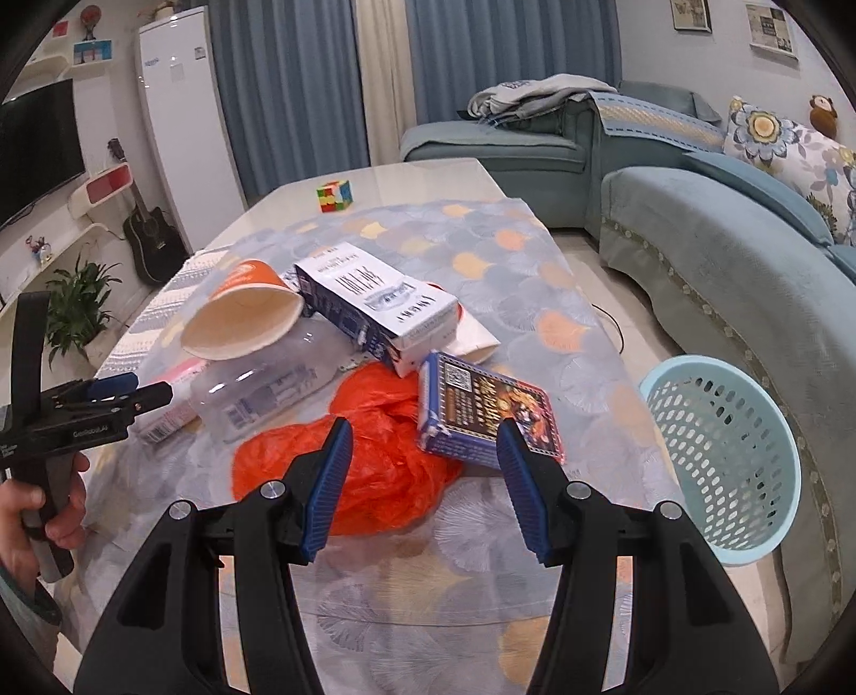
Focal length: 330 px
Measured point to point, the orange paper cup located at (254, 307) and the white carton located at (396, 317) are 10.9 centimetres apart.
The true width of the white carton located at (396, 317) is 5.9 centimetres.
